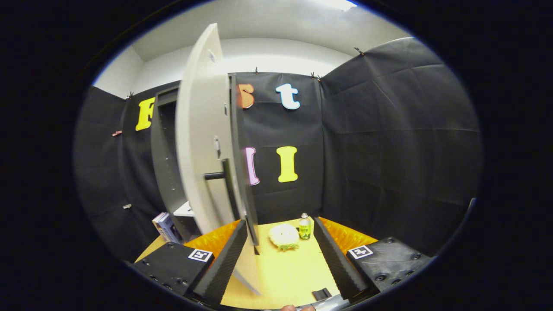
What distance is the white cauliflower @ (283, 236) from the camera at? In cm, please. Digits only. 65.2
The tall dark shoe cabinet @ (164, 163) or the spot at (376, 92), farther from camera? spot at (376, 92)
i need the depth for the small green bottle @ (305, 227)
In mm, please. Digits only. 686
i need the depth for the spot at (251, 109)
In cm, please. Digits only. 102.4
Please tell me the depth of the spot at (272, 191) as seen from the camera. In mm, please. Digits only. 1099
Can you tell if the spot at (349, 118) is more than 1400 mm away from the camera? Nope.
